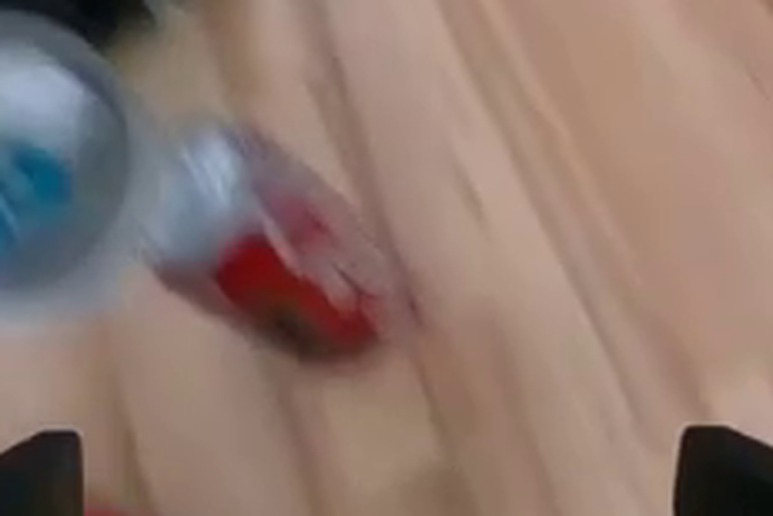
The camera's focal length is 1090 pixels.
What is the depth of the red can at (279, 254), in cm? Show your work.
True size ≈ 6.1 cm
Edge pixels: (240, 328), (320, 180)
Size in the image = √((320 − 240)² + (328 − 180)²) = 168 px
Depth = focal length × true size ÷ size in the image = 1090 × 6.1 ÷ 168 = 39.6 cm
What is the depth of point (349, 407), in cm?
45.6
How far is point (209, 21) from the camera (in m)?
0.580
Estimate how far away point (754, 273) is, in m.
0.394
